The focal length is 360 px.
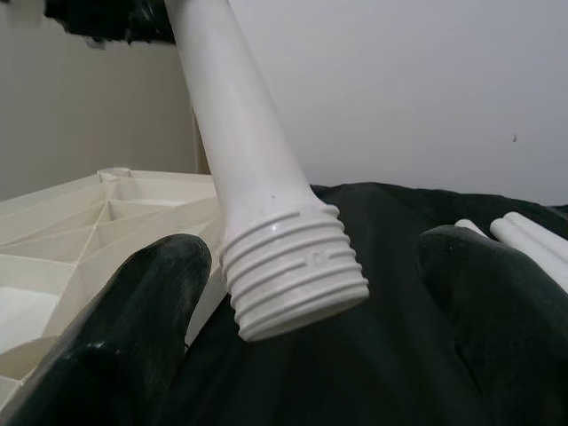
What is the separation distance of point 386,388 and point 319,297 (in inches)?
5.75

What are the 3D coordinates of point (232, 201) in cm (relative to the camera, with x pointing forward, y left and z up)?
(12.5, 1.8, 0.2)

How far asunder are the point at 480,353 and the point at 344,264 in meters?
0.042

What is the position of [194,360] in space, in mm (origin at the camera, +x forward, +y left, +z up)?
(233, 59, -100)

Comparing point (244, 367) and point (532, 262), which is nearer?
point (532, 262)

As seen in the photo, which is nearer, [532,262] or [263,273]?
[532,262]

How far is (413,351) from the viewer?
0.790ft

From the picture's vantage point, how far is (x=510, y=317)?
0.214ft

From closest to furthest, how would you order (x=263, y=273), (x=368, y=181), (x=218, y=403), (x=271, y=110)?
1. (x=263, y=273)
2. (x=271, y=110)
3. (x=218, y=403)
4. (x=368, y=181)

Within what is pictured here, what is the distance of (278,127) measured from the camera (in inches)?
5.60

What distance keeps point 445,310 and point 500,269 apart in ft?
0.068

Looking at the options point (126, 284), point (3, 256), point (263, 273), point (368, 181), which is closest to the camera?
point (126, 284)

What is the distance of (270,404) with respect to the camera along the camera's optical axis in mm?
198

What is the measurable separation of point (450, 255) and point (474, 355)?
2.2cm

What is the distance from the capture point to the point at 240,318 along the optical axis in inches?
4.25

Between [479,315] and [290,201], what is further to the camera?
[290,201]

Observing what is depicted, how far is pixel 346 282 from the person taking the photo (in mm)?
101

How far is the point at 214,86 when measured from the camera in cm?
14.3

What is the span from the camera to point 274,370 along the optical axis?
22.5 cm

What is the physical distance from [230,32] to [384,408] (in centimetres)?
20.6

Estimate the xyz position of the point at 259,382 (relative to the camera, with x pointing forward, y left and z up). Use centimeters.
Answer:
(21.5, 1.5, -10.6)

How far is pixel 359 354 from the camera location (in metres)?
0.238

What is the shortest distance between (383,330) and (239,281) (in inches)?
7.37
